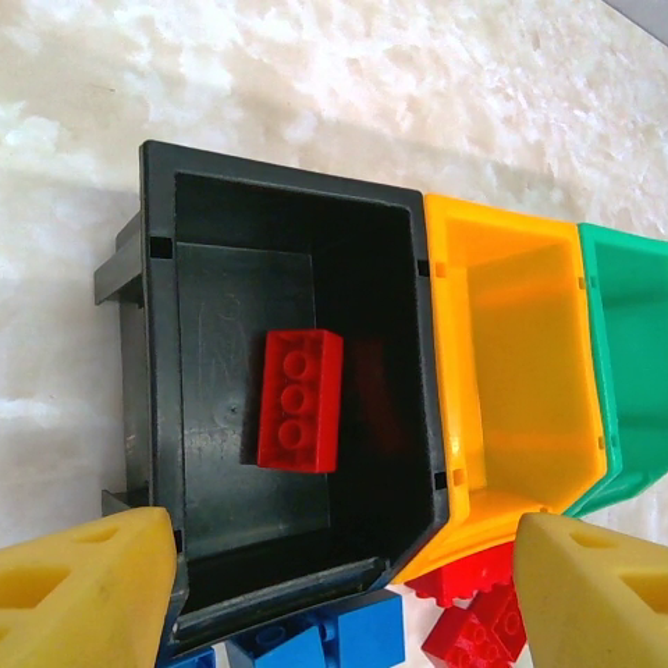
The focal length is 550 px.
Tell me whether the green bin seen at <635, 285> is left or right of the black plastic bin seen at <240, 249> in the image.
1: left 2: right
2
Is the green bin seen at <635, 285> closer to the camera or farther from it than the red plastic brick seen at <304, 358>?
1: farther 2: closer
1
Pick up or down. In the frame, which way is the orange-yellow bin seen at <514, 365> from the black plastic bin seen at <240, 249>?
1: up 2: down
2
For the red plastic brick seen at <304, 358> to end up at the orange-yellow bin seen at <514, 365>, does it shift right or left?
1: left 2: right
2
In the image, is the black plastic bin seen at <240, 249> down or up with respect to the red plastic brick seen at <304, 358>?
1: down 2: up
2
